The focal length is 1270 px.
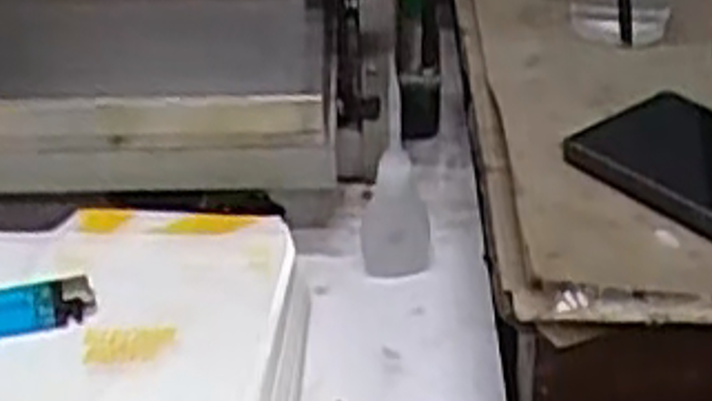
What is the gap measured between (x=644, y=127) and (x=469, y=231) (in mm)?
154

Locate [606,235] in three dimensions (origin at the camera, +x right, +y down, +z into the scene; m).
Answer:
(0.100, 0.014, 0.503)

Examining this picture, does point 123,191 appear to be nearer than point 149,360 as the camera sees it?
No

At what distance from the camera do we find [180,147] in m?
0.65

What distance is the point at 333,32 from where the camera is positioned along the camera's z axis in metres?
0.76

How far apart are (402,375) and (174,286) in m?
0.11

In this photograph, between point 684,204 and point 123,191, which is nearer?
point 684,204

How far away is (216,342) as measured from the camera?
0.56 metres

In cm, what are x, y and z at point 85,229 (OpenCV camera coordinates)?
(-13.4, 1.4, 63.4)

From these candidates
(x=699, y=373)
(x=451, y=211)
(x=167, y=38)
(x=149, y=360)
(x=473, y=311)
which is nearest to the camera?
(x=699, y=373)

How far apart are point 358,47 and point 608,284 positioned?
1.052 ft

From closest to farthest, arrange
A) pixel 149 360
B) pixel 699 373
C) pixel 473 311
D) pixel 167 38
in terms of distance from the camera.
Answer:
1. pixel 699 373
2. pixel 149 360
3. pixel 473 311
4. pixel 167 38

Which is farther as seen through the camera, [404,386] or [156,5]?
[156,5]

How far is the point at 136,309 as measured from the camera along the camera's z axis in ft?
1.86

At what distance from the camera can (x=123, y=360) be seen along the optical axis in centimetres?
54.8

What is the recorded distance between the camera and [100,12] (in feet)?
2.64

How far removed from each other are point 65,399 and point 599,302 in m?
0.23

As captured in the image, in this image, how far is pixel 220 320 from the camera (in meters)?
0.57

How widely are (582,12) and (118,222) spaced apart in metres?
0.29

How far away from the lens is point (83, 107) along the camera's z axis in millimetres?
649

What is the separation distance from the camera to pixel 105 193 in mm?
689

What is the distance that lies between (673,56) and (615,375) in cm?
26.3

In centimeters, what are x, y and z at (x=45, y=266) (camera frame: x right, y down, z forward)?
(-14.6, 3.1, 60.2)
